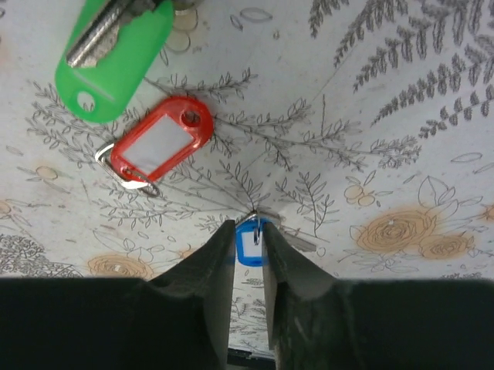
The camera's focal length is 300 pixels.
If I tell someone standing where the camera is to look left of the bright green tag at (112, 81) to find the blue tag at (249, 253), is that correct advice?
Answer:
No.
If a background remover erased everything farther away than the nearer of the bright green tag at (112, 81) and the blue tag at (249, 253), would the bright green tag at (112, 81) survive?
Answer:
Yes.
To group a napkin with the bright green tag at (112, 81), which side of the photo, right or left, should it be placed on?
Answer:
Left.
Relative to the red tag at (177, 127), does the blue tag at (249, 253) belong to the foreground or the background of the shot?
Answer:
The background.
